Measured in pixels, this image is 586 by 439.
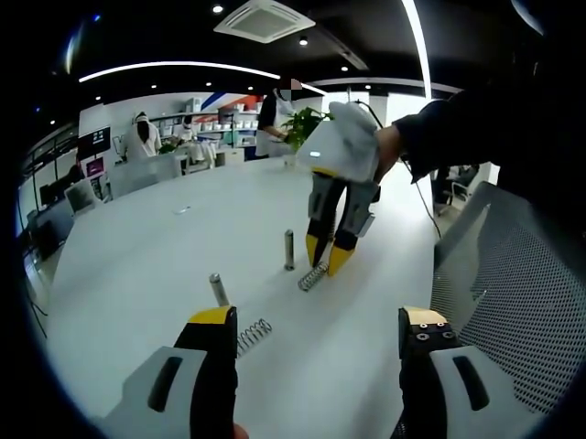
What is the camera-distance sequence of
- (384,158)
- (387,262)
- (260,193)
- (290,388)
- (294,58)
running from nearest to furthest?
1. (290,388)
2. (384,158)
3. (387,262)
4. (260,193)
5. (294,58)

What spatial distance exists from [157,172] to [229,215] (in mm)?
801

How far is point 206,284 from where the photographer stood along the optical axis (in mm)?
224

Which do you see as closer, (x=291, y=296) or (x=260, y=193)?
(x=291, y=296)

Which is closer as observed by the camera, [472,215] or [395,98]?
[472,215]

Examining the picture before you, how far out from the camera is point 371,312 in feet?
0.659

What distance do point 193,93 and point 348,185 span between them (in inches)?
188.10

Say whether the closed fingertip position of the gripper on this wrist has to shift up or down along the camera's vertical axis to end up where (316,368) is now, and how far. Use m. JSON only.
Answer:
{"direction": "down", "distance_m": 0.070}

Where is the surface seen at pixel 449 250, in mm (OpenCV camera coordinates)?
(262, 47, 290)

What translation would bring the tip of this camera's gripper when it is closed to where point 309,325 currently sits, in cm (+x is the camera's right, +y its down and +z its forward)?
(-0.3, 4.8, 7.0)

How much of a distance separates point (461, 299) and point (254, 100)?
5.367 m

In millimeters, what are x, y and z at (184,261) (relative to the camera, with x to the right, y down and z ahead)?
(-202, 59, 263)

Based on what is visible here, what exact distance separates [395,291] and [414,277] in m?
0.050

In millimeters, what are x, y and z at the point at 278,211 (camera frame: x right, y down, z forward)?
(-72, -31, 463)

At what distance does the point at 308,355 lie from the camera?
0.151m

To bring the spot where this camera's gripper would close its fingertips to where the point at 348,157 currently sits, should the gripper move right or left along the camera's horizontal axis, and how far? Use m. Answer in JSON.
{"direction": "right", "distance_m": 0.033}

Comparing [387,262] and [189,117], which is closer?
[387,262]

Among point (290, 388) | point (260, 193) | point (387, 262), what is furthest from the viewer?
point (260, 193)

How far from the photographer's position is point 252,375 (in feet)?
0.412

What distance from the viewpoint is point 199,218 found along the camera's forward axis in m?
0.417

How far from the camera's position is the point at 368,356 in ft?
0.487

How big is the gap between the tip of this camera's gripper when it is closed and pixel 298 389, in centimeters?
8.0

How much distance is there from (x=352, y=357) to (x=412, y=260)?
0.211 metres

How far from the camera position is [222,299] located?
0.171 metres

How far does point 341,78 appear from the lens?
11.598 ft

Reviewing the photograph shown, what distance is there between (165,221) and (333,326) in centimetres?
45.2

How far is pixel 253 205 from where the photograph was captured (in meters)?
0.501
